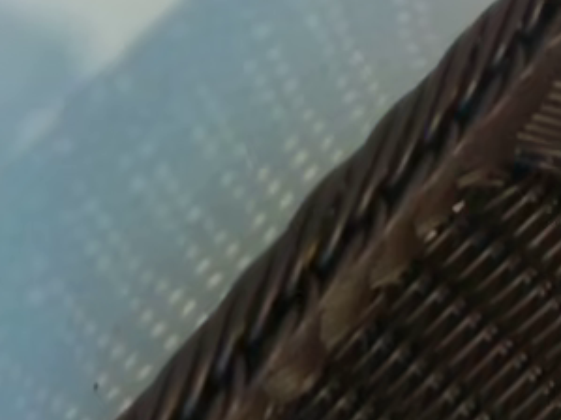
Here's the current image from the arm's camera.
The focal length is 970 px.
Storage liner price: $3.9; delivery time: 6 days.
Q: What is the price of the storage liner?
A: The storage liner costs $3.9.
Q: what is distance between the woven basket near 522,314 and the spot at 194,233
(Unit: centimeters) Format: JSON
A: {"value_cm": 9.4}
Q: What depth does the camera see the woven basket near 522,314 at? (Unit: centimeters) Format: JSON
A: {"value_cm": 27.8}
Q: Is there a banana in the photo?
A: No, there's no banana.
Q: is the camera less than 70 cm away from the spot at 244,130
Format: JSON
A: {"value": true}
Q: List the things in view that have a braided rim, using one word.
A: Basket
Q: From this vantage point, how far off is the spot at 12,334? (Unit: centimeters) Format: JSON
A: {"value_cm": 26.4}
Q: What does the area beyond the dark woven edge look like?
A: It is a pale, bluish surface with rows of small light spots.
